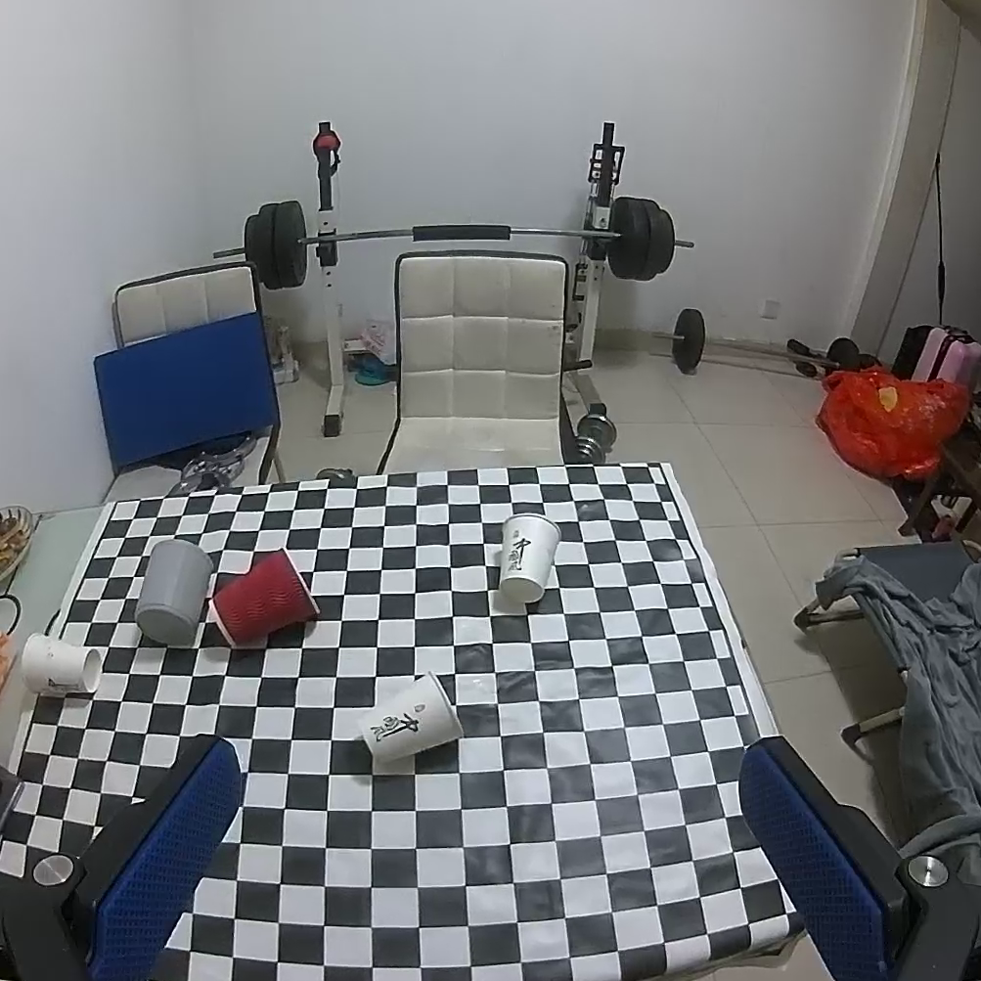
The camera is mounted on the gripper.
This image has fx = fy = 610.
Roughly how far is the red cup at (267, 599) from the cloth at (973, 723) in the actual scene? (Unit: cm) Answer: Approximately 162.0cm.
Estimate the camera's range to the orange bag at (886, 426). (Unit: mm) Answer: It's 1961mm away.
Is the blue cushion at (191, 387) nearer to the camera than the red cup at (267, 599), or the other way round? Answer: Pretty sure it's the red cup.
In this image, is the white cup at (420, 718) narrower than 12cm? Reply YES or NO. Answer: YES
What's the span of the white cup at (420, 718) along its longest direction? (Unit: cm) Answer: close to 9.1cm
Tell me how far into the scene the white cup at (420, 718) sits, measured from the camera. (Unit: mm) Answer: 571mm, roughly.
